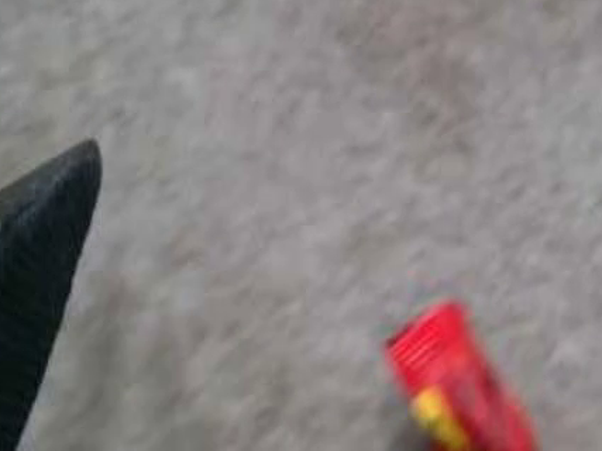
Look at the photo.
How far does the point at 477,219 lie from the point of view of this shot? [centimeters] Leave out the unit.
17.3
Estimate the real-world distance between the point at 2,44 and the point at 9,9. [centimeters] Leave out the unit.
0.9
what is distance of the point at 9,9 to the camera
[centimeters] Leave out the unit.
18.6
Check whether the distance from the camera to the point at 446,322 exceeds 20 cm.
No.
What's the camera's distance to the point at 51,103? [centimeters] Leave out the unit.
17.7
